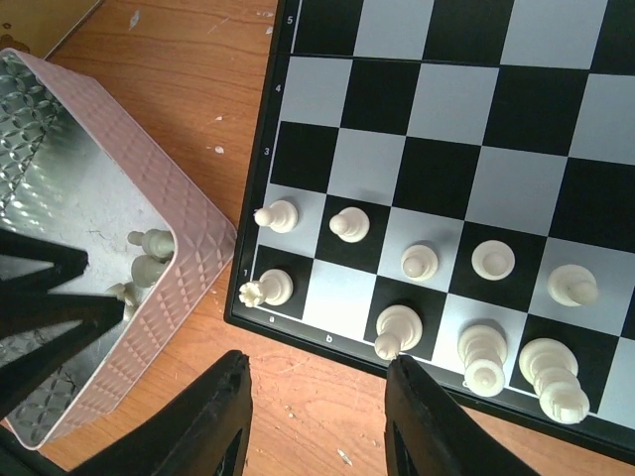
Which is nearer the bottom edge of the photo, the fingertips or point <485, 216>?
the fingertips

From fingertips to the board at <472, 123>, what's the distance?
12 cm

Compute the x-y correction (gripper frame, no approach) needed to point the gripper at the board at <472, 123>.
6 cm right; 4 cm up

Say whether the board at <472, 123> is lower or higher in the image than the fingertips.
higher

